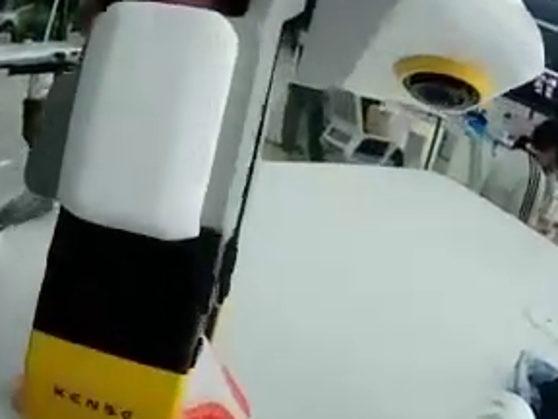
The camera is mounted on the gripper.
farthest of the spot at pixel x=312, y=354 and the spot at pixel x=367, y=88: the spot at pixel x=312, y=354
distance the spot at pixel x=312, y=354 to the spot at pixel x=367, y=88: 18.0 cm
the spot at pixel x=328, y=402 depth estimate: 21.2 cm
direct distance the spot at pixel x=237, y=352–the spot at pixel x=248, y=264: 11.1 cm
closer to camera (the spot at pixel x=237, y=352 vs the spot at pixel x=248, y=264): the spot at pixel x=237, y=352
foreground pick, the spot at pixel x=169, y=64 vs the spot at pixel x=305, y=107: the spot at pixel x=169, y=64
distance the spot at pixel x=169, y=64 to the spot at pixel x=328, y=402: 21.2 cm
